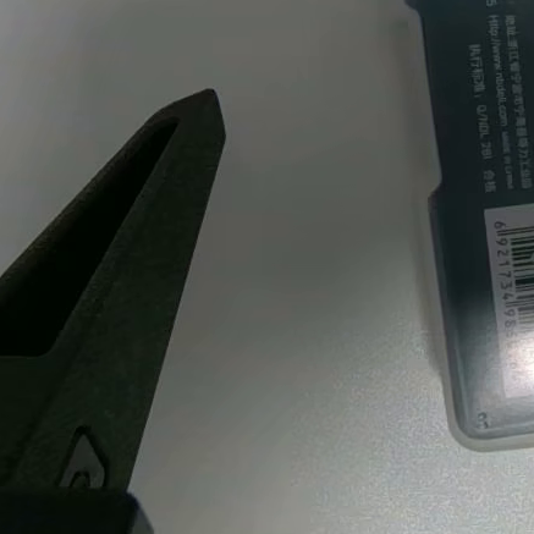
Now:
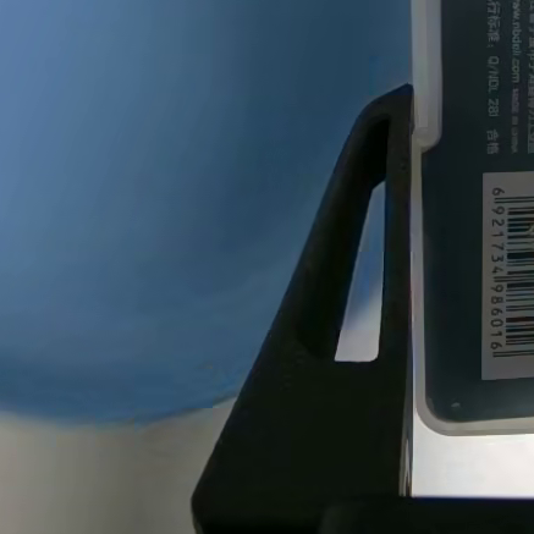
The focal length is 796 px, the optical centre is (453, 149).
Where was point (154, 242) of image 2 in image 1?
out of view
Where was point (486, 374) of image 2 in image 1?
moved
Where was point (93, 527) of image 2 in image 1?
out of view
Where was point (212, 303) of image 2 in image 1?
out of view
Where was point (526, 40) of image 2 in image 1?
moved
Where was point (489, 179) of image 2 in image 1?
moved
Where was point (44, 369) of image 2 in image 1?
out of view
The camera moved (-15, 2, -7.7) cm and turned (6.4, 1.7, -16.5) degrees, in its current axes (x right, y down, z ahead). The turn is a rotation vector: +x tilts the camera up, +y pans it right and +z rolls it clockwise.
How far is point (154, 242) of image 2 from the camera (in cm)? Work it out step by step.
Same point in image 1: out of view, so can't triangulate
Estimated depth ≈ 21.8 cm
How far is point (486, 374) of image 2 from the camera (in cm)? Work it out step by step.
Same point in image 1: it moved, so can't triangulate
Estimated depth ≈ 12.6 cm
